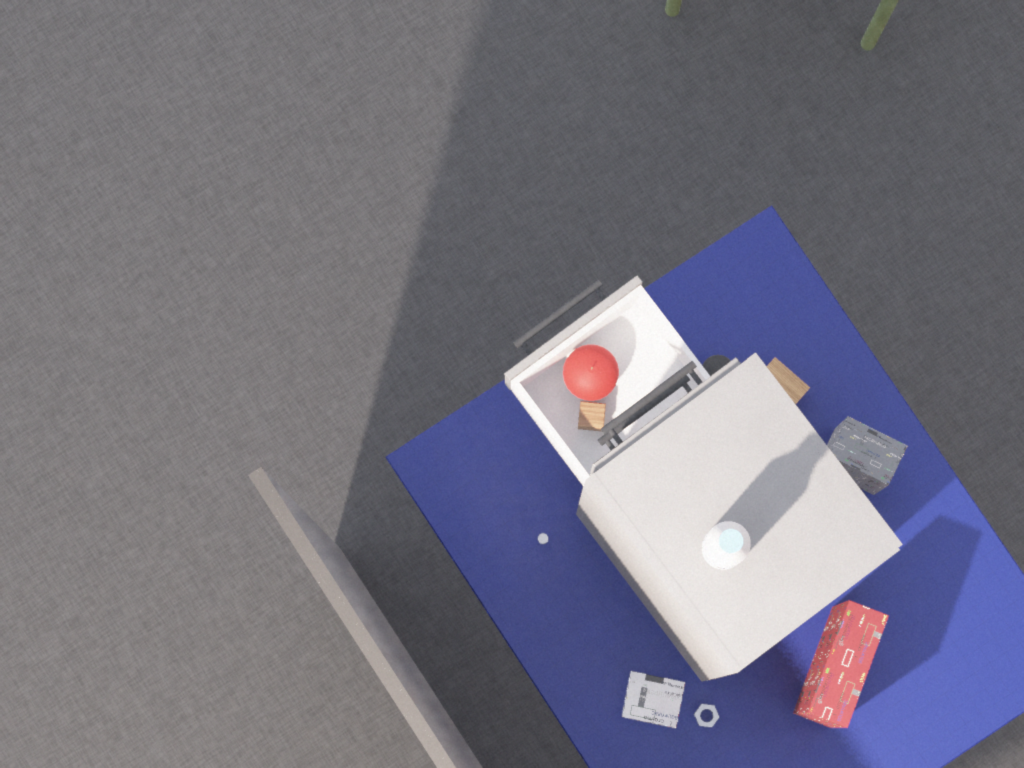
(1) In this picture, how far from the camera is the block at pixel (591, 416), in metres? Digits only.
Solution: 3.72
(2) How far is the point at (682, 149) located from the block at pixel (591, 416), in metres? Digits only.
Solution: 1.30
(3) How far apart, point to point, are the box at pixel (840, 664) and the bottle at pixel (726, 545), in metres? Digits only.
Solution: 0.52
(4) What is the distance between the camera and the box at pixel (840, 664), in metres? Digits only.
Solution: 3.66
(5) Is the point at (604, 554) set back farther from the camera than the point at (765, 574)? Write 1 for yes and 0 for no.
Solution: 1
